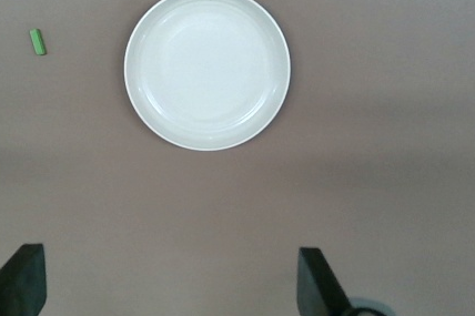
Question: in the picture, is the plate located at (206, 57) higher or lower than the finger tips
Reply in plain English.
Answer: In the picture, the plate located at (206, 57) appears higher than the finger tips.

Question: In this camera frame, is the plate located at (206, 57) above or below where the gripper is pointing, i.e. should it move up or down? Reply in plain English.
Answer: Up in the wrist-cam view.

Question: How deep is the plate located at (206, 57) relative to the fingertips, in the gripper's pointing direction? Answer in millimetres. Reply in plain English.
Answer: 378 millimetres from the fingertips.

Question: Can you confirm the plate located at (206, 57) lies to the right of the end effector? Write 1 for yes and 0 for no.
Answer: 1

